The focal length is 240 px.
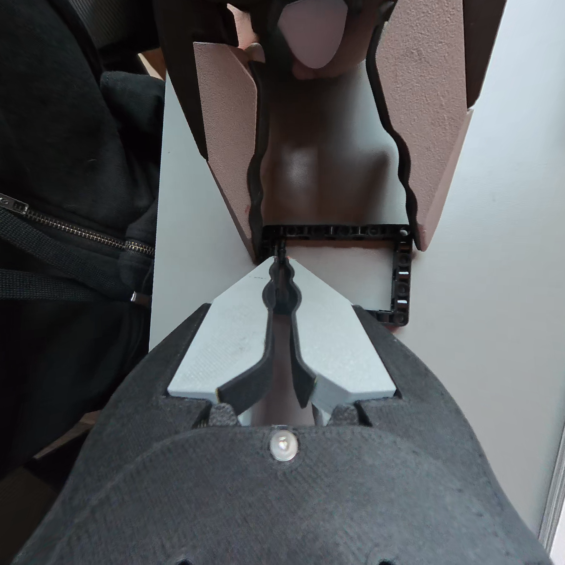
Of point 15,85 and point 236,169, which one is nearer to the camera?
point 236,169

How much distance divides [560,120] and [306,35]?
0.137 metres

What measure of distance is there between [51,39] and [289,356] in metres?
0.244

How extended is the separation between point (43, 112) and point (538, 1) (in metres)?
0.293

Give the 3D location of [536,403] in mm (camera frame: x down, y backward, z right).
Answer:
(59, -116, 125)

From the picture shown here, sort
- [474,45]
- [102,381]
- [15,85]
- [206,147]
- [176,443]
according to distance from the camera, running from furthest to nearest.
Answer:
1. [102,381]
2. [15,85]
3. [206,147]
4. [474,45]
5. [176,443]

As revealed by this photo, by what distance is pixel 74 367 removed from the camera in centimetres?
18.1

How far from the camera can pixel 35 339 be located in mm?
157

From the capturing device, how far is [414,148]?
0.093 meters

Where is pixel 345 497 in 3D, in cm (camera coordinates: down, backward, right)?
(3.9, -4.3, 1.1)

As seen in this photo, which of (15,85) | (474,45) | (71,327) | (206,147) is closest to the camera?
(474,45)

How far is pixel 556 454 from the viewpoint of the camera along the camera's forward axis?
11.3 cm

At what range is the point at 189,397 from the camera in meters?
0.063

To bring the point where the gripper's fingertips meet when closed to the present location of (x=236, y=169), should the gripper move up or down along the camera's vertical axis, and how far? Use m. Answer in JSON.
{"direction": "up", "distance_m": 0.040}

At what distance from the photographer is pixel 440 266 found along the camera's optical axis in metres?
0.132

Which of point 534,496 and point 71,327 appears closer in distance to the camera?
point 534,496

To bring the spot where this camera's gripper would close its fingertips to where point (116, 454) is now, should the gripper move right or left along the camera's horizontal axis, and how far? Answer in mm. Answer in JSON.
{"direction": "left", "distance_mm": 36}

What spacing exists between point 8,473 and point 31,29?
0.292 meters

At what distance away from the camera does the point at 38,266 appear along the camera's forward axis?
0.142m

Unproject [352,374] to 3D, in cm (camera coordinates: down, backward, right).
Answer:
(2.7, -6.9, 2.0)

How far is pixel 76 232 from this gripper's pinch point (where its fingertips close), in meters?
0.161

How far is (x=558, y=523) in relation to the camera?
106 millimetres

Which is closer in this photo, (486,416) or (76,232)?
(486,416)

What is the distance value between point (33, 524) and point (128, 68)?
495 mm

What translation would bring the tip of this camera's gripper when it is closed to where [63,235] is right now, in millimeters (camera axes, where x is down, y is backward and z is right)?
(-21, -22, -161)

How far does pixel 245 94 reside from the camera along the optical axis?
0.094 meters

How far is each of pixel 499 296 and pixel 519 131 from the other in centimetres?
8.9
